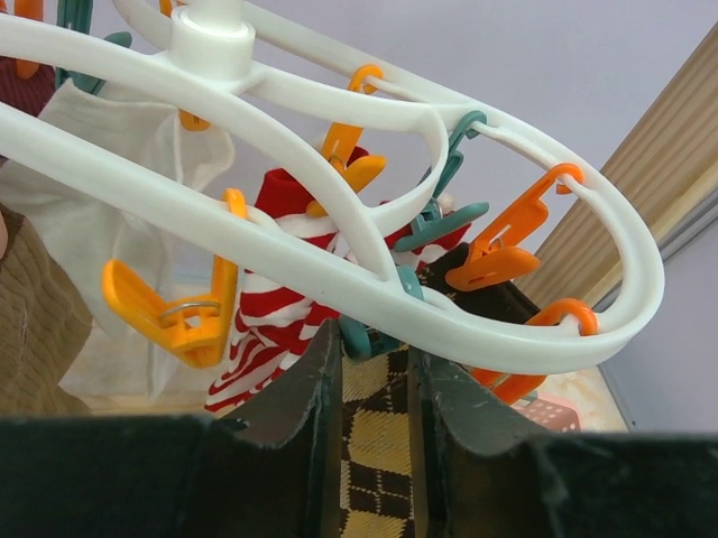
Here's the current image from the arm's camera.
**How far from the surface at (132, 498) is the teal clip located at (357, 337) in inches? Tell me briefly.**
Going straight from the teal clip located at (357, 337) to the surface at (132, 498) covers 4.1 in.

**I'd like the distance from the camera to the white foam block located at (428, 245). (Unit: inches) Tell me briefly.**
I'd need a view that shows the white foam block, and this one doesn't.

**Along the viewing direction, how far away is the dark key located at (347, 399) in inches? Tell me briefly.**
I can't tell, because I don't see any dark key.

